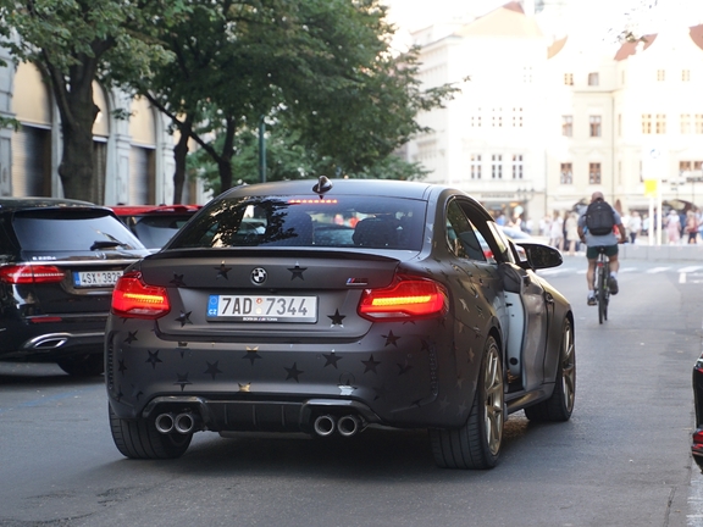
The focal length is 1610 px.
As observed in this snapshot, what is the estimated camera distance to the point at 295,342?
719 centimetres

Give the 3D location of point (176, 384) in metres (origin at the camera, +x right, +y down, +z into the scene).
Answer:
(-0.80, 0.55, 7.34)

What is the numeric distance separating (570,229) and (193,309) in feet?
195

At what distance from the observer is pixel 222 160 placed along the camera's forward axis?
3389cm

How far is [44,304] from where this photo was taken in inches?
482

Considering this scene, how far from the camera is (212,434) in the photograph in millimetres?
9255

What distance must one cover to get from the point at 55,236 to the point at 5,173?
62.8 ft

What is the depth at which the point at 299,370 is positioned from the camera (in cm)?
715

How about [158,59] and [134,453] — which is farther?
[158,59]

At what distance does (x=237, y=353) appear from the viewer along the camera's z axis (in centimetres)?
725

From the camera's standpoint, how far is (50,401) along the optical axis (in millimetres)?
11474

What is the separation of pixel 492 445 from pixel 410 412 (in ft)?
2.55

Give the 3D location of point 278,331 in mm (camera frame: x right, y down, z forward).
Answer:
(-327, 305, 7229)

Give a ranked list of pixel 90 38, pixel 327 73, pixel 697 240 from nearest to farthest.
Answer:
pixel 90 38 < pixel 327 73 < pixel 697 240

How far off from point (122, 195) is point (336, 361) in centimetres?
3179

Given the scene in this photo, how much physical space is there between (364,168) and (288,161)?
26.0ft

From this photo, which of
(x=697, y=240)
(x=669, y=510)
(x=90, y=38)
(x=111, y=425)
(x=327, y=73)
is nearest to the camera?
(x=669, y=510)

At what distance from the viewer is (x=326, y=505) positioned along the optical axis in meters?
6.83

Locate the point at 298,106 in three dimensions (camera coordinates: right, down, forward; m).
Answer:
(-1.03, -3.04, 31.19)

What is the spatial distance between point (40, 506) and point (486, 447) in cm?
212

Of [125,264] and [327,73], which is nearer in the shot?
[125,264]

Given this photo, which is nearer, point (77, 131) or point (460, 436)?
point (460, 436)

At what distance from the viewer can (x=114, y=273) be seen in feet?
41.3
